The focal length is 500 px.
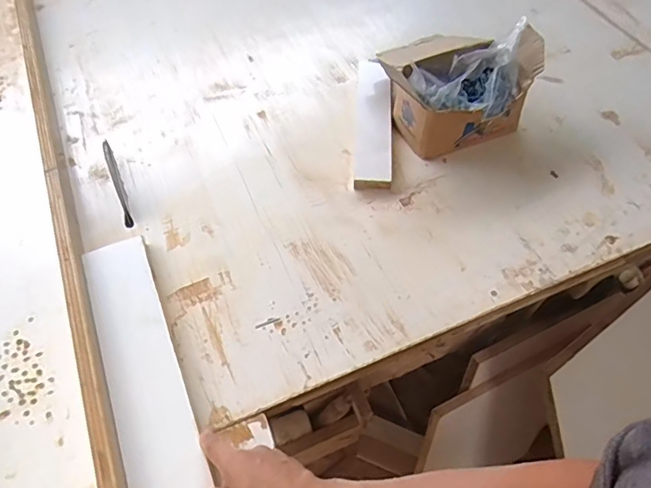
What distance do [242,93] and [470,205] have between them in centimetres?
39.4

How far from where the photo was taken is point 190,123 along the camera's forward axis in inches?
29.93

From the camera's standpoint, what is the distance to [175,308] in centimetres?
58.2

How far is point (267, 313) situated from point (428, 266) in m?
0.200

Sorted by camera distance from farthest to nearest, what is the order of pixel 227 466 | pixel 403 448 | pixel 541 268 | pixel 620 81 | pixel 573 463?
1. pixel 403 448
2. pixel 620 81
3. pixel 541 268
4. pixel 227 466
5. pixel 573 463

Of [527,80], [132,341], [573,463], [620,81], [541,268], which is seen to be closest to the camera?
[573,463]

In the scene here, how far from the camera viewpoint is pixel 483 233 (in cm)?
63.4

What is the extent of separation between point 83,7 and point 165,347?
0.737 metres

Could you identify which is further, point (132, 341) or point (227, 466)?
point (132, 341)

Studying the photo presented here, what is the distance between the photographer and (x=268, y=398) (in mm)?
521

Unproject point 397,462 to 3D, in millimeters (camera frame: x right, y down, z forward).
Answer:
(165, 503, 1159)

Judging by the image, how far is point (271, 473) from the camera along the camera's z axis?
0.406 m

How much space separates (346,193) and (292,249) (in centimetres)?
11.1

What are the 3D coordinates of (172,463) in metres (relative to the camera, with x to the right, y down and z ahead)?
(-0.142, 0.205, 0.469)

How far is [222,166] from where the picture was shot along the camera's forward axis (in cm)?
71.1

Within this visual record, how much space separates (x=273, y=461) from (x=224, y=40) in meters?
0.714

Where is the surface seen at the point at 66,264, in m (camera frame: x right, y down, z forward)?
(-0.292, 0.024, 0.567)

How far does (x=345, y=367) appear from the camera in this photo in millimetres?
536

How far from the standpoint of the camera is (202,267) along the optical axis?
61.4 cm

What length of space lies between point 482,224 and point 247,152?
340 mm

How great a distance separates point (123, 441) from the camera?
484mm

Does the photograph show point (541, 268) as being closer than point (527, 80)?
Yes

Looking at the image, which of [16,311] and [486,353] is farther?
[486,353]
